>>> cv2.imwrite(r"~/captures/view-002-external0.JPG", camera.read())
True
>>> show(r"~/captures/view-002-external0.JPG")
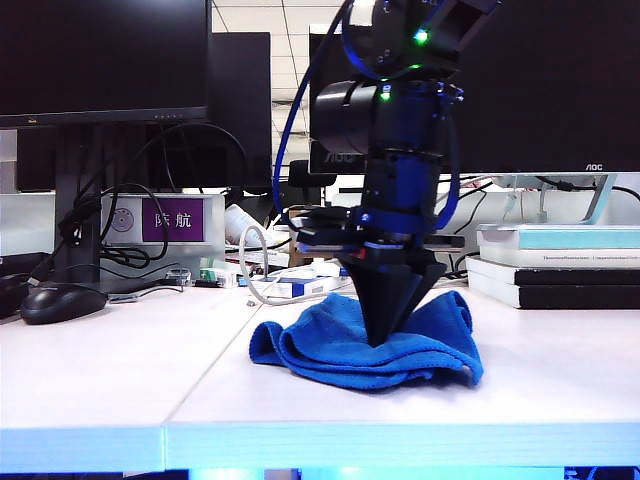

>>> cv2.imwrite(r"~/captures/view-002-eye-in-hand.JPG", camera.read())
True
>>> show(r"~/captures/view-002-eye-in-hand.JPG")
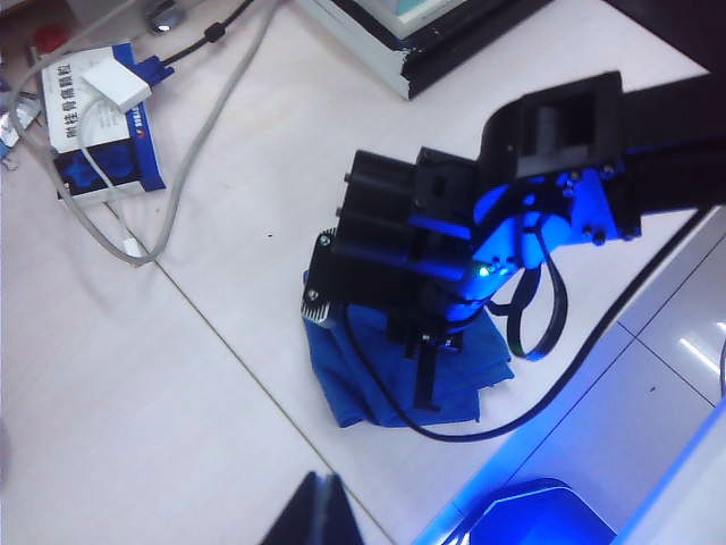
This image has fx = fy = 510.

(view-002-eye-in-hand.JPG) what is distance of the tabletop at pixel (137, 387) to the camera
about 17.8 inches
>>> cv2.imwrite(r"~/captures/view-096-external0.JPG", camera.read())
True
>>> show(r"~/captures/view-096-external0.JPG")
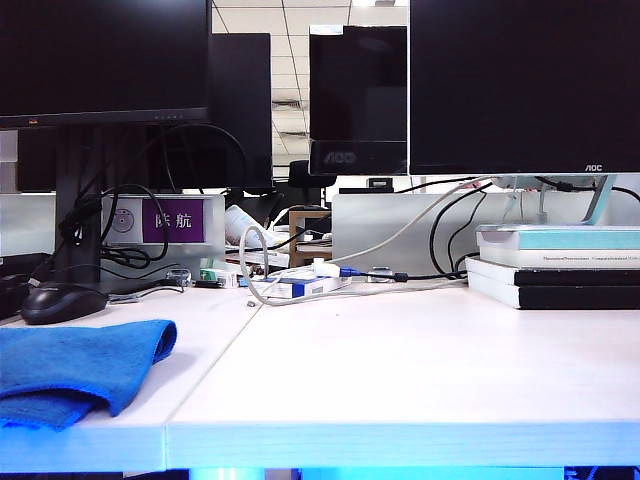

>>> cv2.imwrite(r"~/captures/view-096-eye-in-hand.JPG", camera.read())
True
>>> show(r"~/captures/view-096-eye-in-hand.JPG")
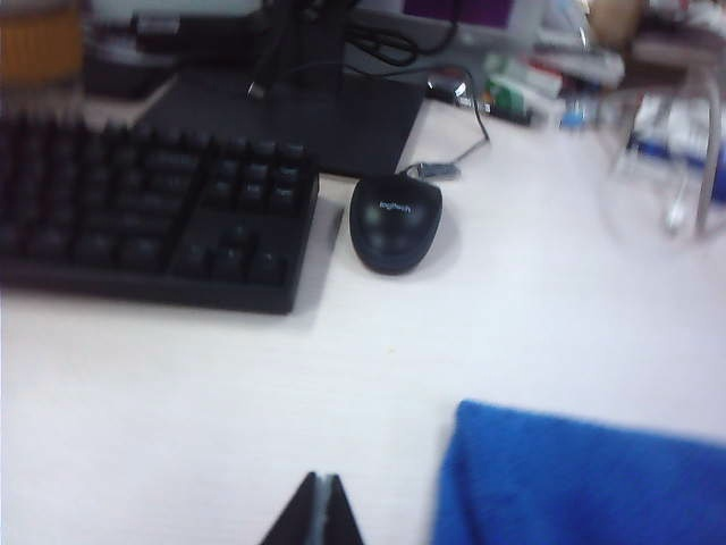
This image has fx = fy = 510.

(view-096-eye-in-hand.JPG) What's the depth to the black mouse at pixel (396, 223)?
about 12.7 inches
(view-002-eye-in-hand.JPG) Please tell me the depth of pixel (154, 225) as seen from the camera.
about 20.4 inches
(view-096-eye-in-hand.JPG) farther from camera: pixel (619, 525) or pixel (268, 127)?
pixel (268, 127)
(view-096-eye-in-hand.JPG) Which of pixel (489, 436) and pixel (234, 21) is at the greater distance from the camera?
pixel (234, 21)
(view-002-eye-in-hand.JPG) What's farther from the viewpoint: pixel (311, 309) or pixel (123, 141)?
pixel (123, 141)
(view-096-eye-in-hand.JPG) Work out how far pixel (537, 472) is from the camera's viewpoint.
about 8.3 inches
